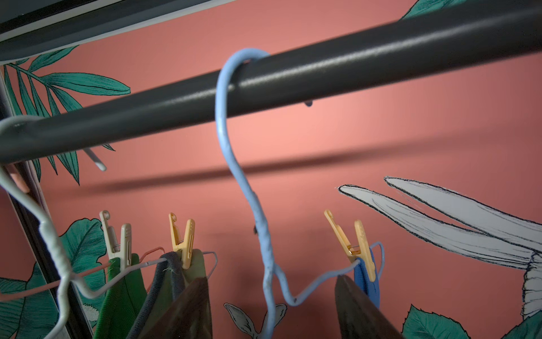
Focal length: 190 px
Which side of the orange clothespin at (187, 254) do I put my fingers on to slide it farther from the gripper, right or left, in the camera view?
right
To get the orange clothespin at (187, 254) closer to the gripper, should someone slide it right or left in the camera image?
right
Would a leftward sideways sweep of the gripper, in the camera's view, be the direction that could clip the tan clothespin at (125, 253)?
yes
